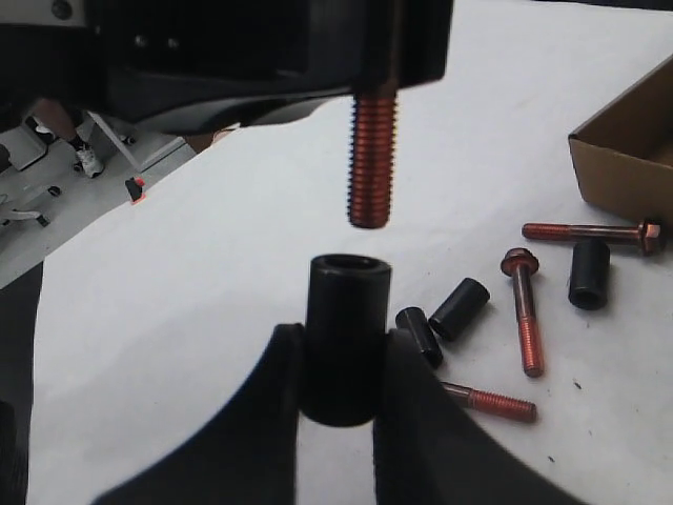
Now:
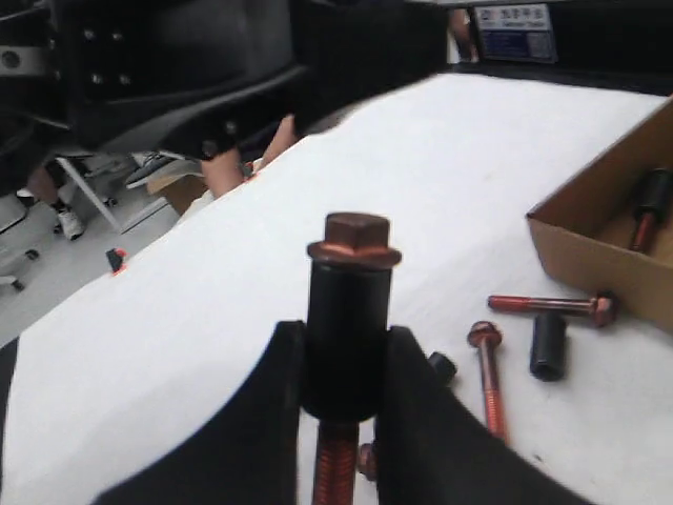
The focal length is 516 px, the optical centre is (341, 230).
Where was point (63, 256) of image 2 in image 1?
[85, 193]
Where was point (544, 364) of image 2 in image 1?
[584, 292]
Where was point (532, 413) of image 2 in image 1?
[570, 342]
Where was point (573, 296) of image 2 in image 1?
[618, 223]
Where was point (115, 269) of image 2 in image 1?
[134, 200]
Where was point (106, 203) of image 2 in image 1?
[125, 141]
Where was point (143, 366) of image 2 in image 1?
[165, 294]
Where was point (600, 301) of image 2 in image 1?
[649, 228]
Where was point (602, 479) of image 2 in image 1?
[645, 409]
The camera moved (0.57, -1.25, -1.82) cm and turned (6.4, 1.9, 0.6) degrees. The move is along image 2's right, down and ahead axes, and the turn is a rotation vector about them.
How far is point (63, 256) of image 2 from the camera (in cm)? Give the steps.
Match in image 1: (85, 193)
Lens distortion: small
With the camera's turn undone = (85, 193) rotated by (-6.4, -1.9, -0.6) degrees = (64, 253)
Shift in y = 253 - 256 = -3 px, too small to triangulate
Depth ~ 338.8 cm
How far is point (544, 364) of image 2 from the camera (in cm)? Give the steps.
Match in image 1: (584, 292)
Lens distortion: small
With the camera's turn undone = (584, 292) rotated by (-6.4, -1.9, -0.6) degrees = (569, 348)
Shift in x = 569 - 544 = 25 px
Pixels from centre = 569 - 341 = 228 px
Depth = (focal length * move right - pixels from centre * move ahead) / shift = (516 * 0.57 - 228 * (-1.82)) / 25 = (294.12 - (-414.96)) / 25 = 709.08 / 25 = 28.4 cm
